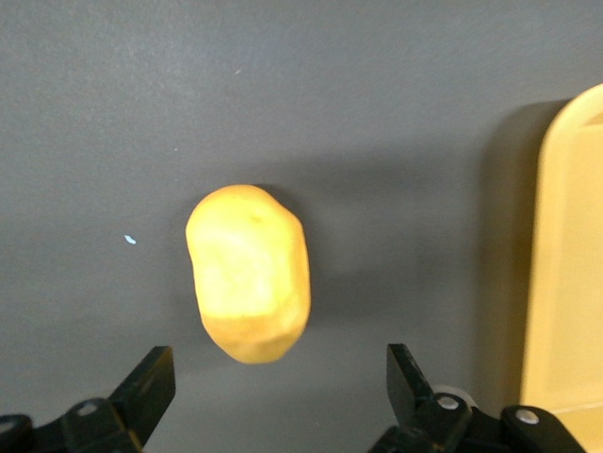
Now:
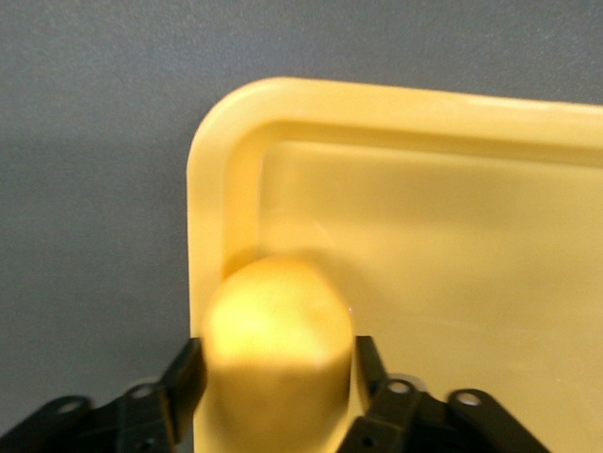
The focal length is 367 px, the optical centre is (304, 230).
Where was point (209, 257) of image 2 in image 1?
[547, 218]
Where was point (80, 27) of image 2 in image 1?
[427, 78]
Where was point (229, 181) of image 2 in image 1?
[557, 162]
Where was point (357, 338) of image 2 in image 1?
on the gripper
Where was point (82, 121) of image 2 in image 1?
[422, 144]
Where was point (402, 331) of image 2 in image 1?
out of view
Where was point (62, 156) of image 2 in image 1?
[406, 173]
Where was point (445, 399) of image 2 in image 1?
on the gripper
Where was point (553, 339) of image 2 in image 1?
out of view
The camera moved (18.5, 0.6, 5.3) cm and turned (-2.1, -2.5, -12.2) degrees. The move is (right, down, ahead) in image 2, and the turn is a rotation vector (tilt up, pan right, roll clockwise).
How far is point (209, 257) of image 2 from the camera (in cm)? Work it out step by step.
Same point in image 1: (547, 218)
Lens distortion: small
Corrected for the turn = (547, 218) rotated by (2.1, 2.5, 12.2) degrees = (569, 259)
Parallax in x = 569 - 209 = 360 px
Pixels from centre = 569 - 304 = 265 px
Depth = (focal length × move right - pixels from centre × move ahead) / parallax = (367 × 18.5 - 265 × 5.3) / 360 = (6789.5 - 1404.5) / 360 = 5385 / 360 = 15.0 cm
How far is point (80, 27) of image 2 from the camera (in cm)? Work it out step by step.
Same point in image 1: (427, 78)
Lens distortion: small
Corrected for the turn = (427, 78) rotated by (2.1, 2.5, 12.2) degrees = (479, 92)
Parallax in x = 479 - 80 = 399 px
Pixels from centre = 479 - 304 = 175 px
Depth = (focal length × move right - pixels from centre × move ahead) / parallax = (367 × 18.5 - 175 × 5.3) / 399 = (6789.5 - 927.5) / 399 = 5862 / 399 = 14.7 cm
